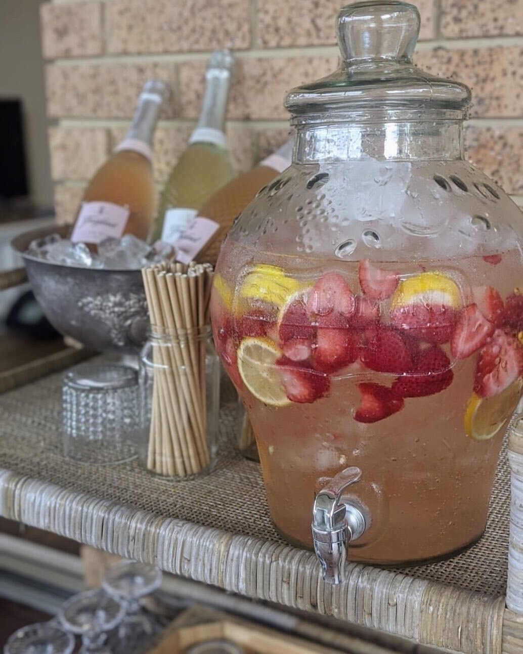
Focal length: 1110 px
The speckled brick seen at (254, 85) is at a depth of 1.319 m.
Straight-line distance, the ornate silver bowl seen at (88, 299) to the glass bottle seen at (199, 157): 0.278 m.
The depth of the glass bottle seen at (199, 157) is 1.283 m.
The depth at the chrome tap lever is 0.806 m.
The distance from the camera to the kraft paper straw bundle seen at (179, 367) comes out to 0.994 m.
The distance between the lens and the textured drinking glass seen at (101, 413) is 1.073 m.
